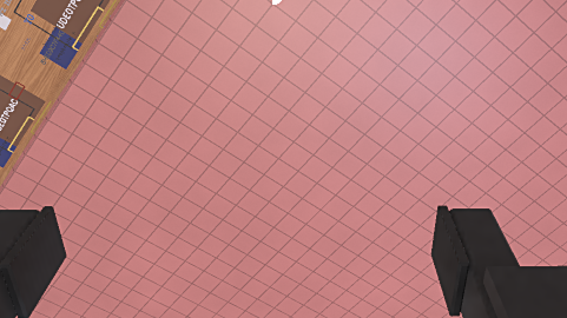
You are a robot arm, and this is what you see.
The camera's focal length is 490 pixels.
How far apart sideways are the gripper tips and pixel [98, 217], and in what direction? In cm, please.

Probably 13.7 cm left.

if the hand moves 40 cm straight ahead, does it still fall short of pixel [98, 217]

no

